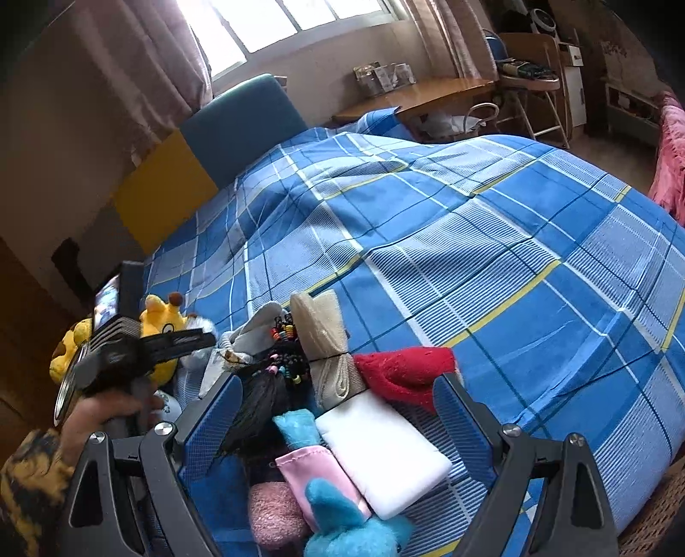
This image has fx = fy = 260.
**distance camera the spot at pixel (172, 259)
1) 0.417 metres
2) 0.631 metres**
2

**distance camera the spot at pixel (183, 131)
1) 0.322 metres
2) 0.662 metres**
2

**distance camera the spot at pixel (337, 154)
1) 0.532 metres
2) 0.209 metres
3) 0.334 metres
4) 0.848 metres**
1

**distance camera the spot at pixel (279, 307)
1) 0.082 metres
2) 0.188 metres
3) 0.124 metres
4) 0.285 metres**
4

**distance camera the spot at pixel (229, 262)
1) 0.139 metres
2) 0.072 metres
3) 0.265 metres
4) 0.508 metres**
4

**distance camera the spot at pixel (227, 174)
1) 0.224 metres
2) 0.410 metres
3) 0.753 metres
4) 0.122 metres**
3

